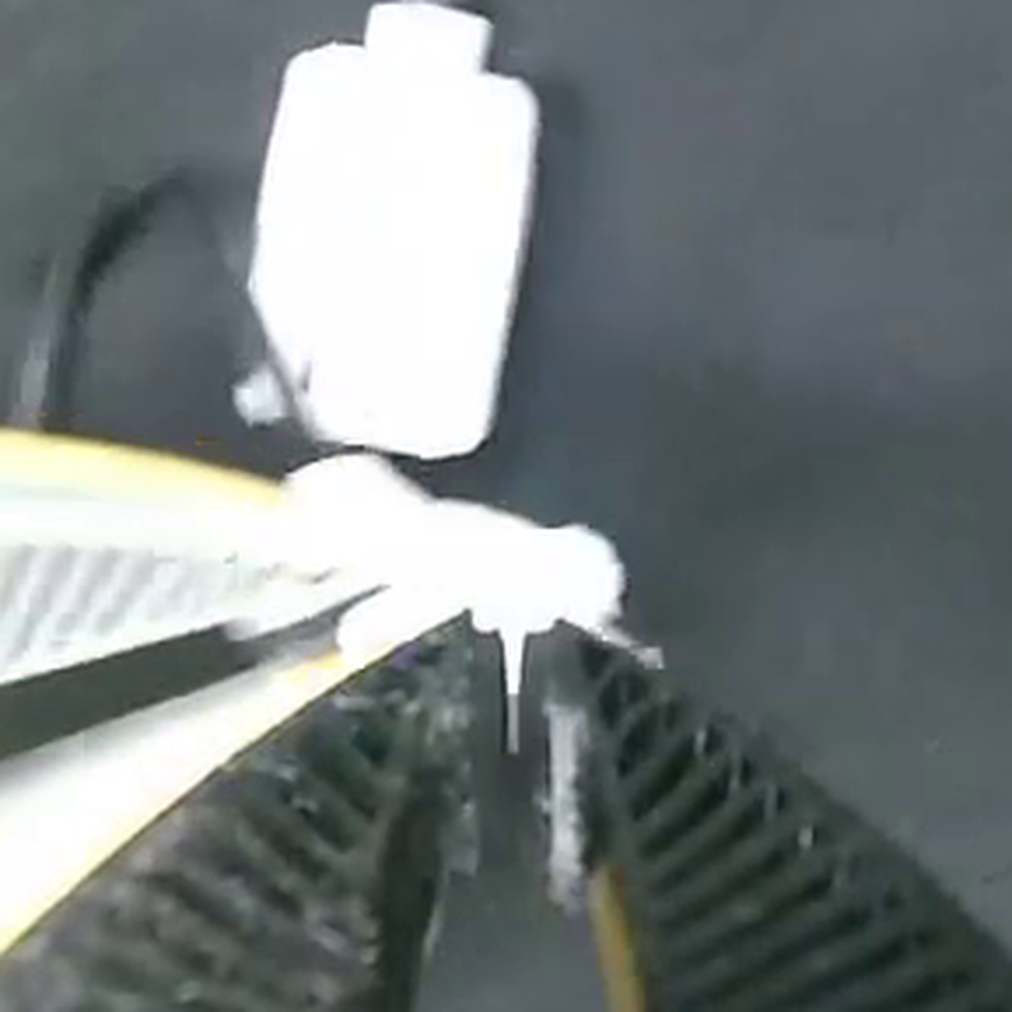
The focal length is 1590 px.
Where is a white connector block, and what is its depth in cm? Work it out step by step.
Position in the image: (400, 166)
Opposite edges: (262, 202), (524, 247)
Size in pixels = √((524 − 262)² + (247 − 202)²) = 266 px
Physical size ≈ 3.4 cm
Depth = focal length × physical size / size in pixels = 1590 × 3.4 / 266 = 20.3 cm
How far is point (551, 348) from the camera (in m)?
0.224
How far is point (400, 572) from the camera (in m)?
0.149
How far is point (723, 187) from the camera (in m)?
0.220
